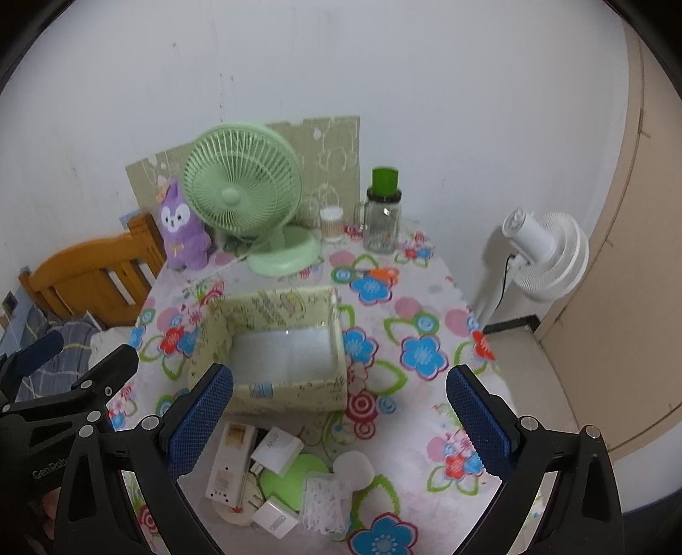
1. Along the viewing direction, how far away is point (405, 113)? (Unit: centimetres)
About 47.9 centimetres from the camera.
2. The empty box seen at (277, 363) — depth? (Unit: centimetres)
About 39.3 centimetres from the camera.
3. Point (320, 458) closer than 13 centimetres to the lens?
no
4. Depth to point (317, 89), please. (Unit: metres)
That's 0.427 metres.
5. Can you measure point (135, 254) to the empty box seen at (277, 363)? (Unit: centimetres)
It comes to 57.4 centimetres.
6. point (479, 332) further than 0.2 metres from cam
yes
